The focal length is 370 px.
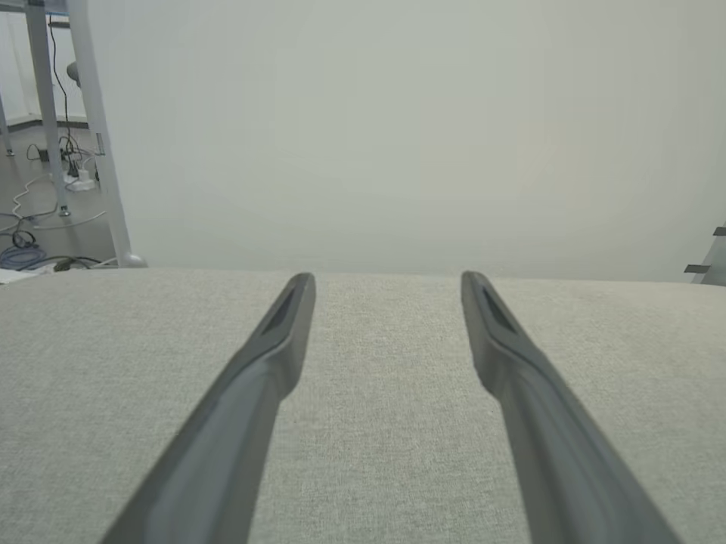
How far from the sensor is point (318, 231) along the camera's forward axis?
0.678 m

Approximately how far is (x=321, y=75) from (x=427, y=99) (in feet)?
0.550

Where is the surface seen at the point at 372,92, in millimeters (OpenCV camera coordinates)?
(15, -279, 561)

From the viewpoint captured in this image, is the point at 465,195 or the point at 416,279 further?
the point at 465,195

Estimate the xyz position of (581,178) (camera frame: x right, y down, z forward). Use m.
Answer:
(0.400, -0.172, 0.655)

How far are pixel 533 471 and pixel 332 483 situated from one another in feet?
0.623

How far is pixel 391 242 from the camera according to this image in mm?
699

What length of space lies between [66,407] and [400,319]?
270mm

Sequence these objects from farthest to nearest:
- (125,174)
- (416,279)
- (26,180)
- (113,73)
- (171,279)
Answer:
(26,180) → (125,174) → (113,73) → (416,279) → (171,279)

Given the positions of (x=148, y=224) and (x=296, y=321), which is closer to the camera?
(x=296, y=321)

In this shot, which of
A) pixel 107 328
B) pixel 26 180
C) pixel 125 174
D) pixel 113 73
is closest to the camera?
pixel 107 328

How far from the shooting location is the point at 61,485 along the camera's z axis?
0.207 m

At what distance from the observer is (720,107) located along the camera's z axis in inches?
23.61

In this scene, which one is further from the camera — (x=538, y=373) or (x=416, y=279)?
(x=416, y=279)

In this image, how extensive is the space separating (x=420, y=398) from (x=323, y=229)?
1.469 ft

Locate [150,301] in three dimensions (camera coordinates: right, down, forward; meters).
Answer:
(-0.209, 0.028, 0.366)

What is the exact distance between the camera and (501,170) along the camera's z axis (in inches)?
25.12

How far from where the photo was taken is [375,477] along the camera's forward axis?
0.742 ft

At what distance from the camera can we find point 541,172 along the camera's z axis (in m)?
0.644

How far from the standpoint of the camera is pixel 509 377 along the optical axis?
7.6 cm

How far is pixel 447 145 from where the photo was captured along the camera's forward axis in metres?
0.610

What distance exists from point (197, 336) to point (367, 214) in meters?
0.409

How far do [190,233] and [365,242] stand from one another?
31.8cm
